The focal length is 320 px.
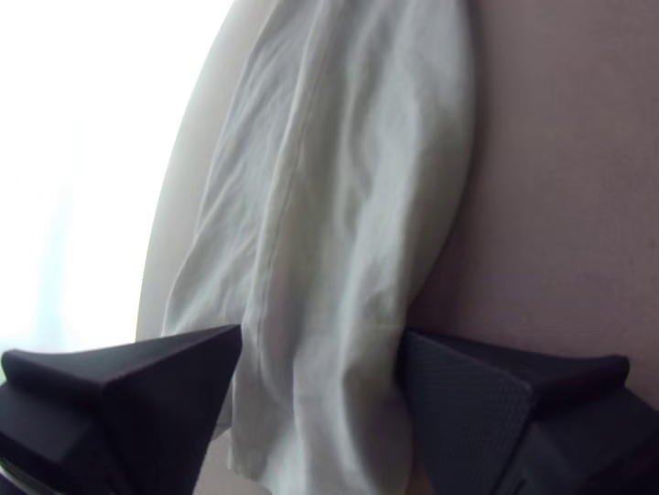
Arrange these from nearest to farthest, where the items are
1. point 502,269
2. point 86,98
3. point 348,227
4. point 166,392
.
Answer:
1. point 166,392
2. point 502,269
3. point 348,227
4. point 86,98

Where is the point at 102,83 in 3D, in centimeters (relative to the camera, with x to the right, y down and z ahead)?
(-41.3, -30.7, 41.3)

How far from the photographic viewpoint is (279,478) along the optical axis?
0.367ft

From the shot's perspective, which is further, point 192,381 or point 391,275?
point 391,275

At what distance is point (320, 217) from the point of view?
0.13 metres

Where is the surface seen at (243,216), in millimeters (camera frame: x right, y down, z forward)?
(-44, -16, 159)

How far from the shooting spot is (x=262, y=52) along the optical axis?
19.1cm

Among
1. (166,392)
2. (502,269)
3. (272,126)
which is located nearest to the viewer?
(166,392)

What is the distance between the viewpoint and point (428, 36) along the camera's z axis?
0.10 m

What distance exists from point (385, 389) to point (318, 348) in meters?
0.03

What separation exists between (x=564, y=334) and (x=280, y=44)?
0.22 m

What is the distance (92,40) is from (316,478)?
72.1 centimetres

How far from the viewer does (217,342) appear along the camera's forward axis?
0.09 meters

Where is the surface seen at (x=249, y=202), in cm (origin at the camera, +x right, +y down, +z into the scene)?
(-4.1, -2.4, 15.9)

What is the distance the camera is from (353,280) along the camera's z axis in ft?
0.34

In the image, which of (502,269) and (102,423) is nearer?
(102,423)

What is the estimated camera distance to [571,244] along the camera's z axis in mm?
67

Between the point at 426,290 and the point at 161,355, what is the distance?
7.4 centimetres

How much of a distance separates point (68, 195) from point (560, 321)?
0.60 m

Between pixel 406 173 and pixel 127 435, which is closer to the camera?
pixel 127 435

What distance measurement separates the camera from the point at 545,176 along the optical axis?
7.4 centimetres

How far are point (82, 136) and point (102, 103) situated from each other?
7.2cm

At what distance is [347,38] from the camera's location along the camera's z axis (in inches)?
5.24
